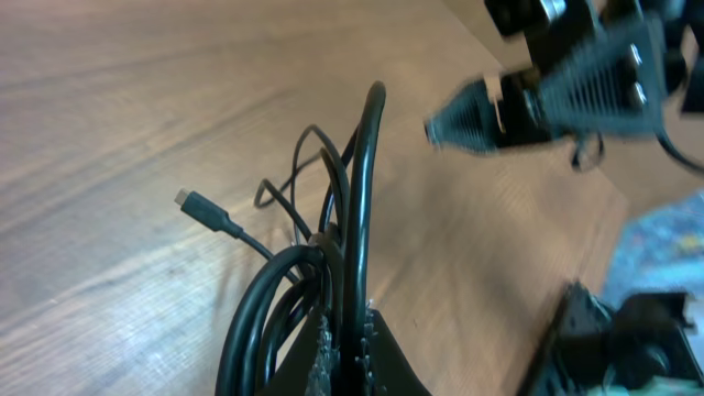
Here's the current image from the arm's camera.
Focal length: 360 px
> Estimate, in the real 3D scene, the distance from the point at (195,113) to the point at (420,244). Answer in centimetres. A rough figure will do. Digits only.
32
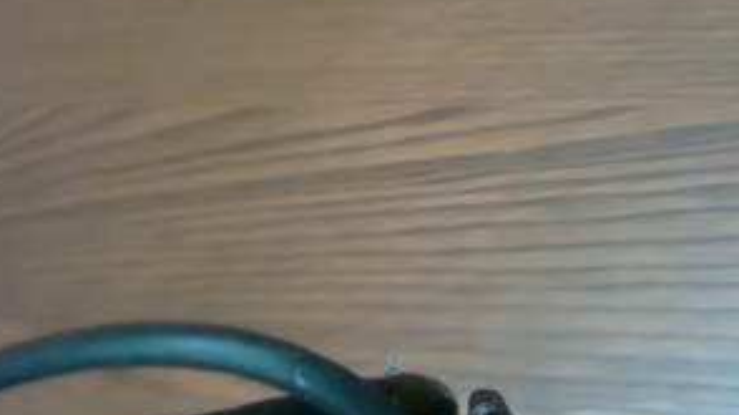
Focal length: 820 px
> Estimate, in the real 3D scene, the distance from the point at (468,262) to the point at (607,33). Answer in centimetres. A rough figure will do. Digits only.
11
